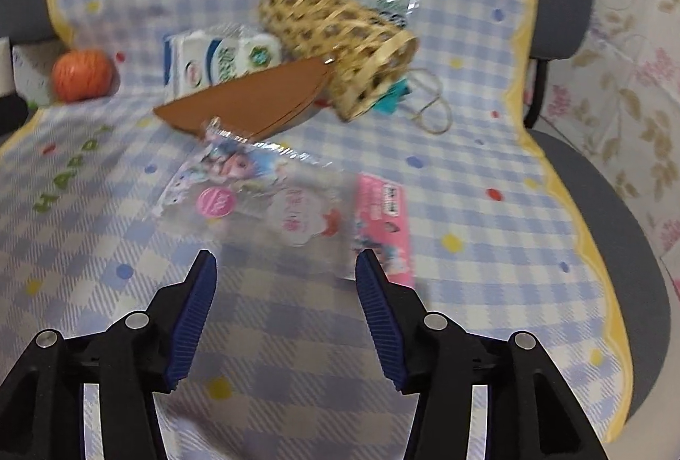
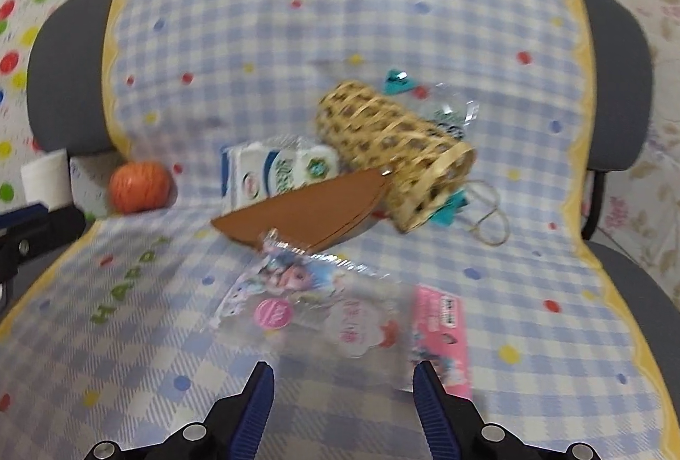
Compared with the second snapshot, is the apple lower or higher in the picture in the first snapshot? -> higher
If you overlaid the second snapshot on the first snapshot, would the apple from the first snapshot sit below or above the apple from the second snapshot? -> above
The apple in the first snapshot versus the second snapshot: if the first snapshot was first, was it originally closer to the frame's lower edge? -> no
